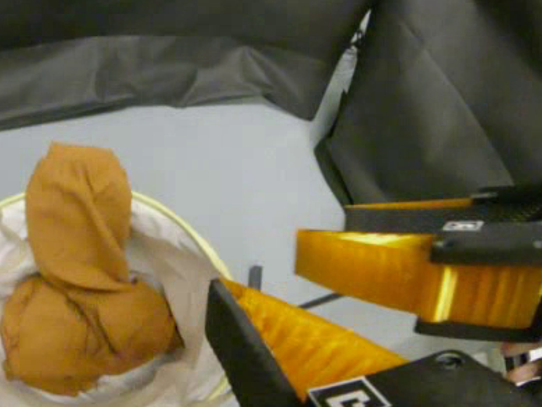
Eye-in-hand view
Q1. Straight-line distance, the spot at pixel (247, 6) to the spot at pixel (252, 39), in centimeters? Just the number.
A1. 11.3

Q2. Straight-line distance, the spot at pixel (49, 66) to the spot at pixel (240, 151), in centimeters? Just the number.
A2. 54.7

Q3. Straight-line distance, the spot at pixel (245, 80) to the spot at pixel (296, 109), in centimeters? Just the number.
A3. 18.4

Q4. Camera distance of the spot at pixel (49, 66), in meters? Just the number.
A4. 0.743

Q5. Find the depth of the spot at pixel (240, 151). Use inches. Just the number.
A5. 45.0

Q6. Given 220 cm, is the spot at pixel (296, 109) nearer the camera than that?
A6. yes

